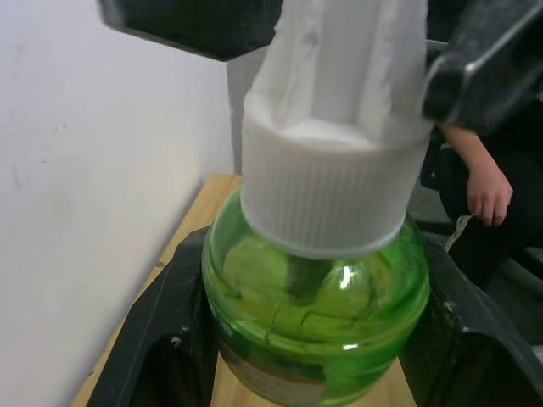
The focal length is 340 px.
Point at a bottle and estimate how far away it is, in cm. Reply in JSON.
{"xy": [334, 260], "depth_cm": 5.6}
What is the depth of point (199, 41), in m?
0.060
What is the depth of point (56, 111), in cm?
24.9
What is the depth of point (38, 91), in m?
0.233
